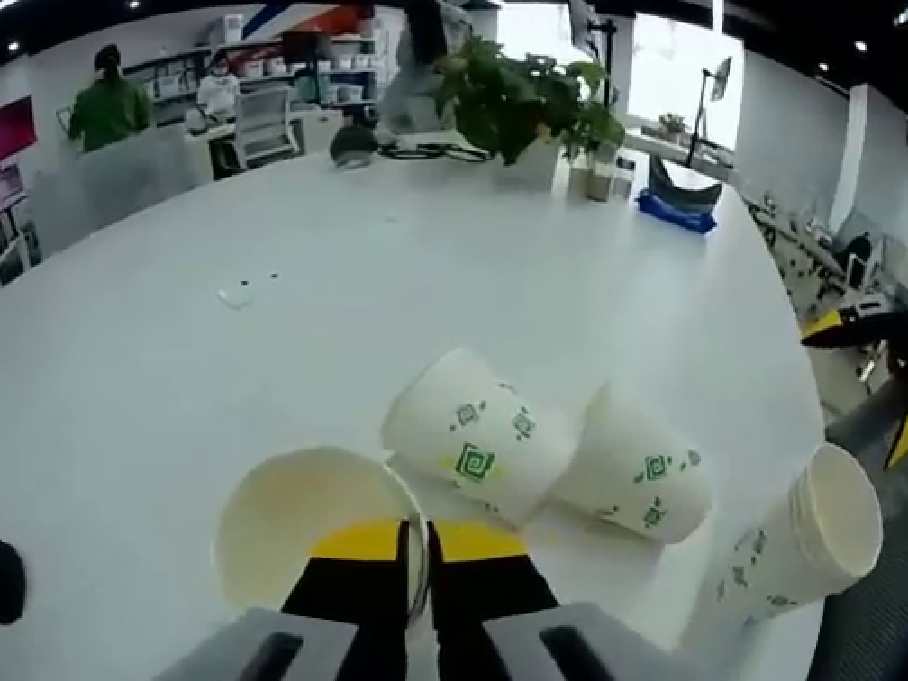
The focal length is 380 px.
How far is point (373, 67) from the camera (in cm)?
483.6
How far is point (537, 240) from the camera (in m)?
0.491
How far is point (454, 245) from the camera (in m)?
0.469
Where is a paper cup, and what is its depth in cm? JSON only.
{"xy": [463, 426], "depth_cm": 17.4}
